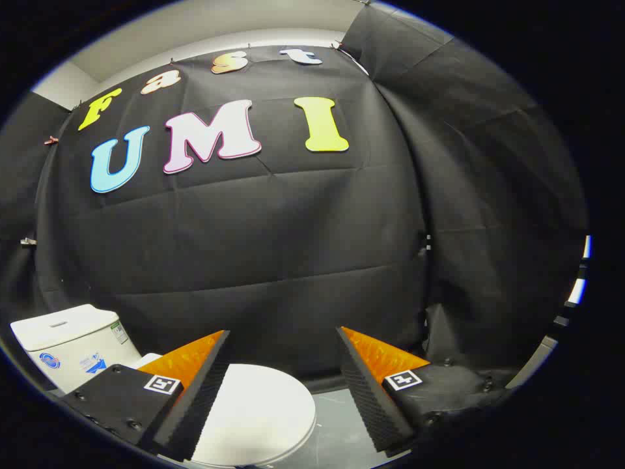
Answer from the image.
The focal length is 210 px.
Please determine whether the spot at x=419, y=223 is closer to the camera than the spot at x=143, y=200. (Y/N)
=> N
How far does the spot at x=128, y=221 lie from the point of view of this shot? Measure in millimeters. Leave out the unit.
=> 546
Tell me how far it is between the spot at x=357, y=170 and the spot at x=128, y=221. Measure in millimeters. Leave out the unit.
=> 871
Could you estimate how far the spot at x=165, y=324 is from the camera? Measure in millimeters. Leave out the unit.
=> 565
Can you tell how far the spot at x=135, y=260 is from the camera? Measure in millimeters. Leave out the unit.
=> 551
